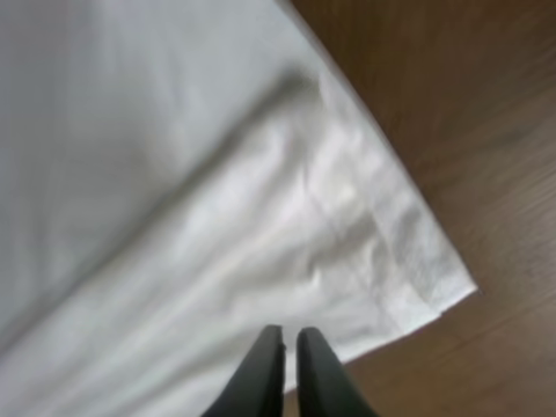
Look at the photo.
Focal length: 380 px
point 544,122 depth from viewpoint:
16.0 cm
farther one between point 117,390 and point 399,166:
Point 117,390
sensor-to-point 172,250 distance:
21.2 cm
